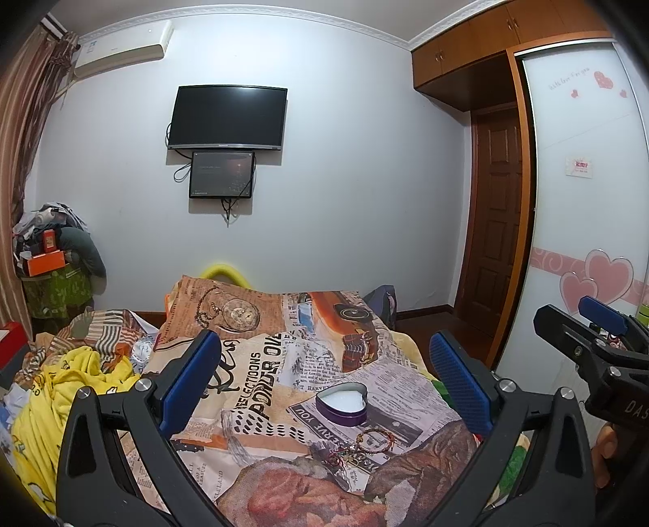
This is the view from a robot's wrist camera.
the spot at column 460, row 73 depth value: 1.2 m
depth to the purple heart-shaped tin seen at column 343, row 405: 0.4 m
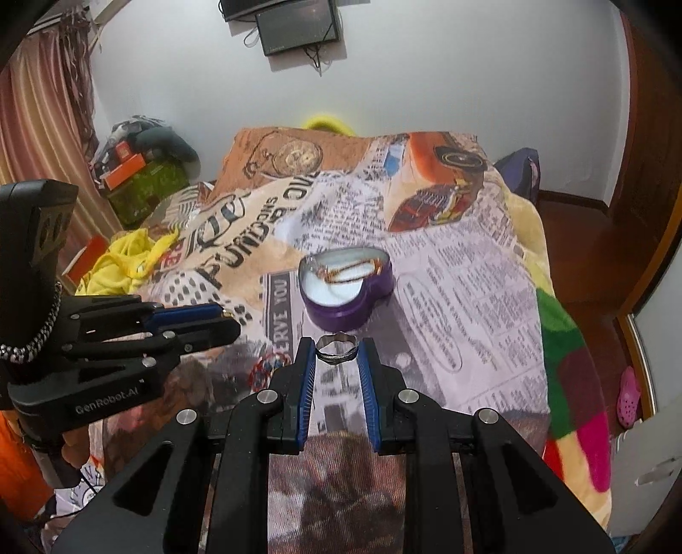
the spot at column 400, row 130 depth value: 1.2 m
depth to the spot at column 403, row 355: 0.2 m
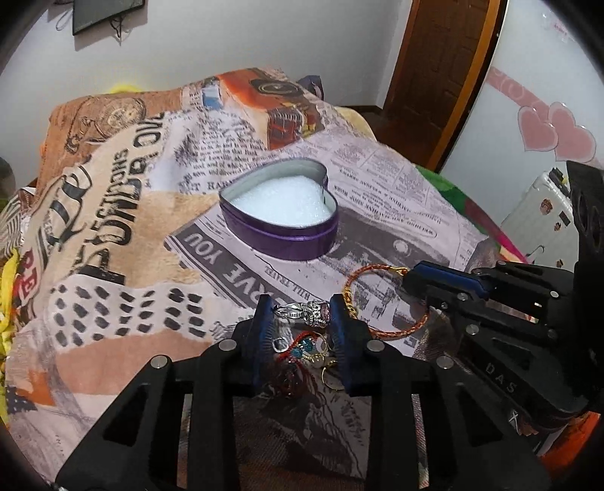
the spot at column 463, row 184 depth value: 1.0 m
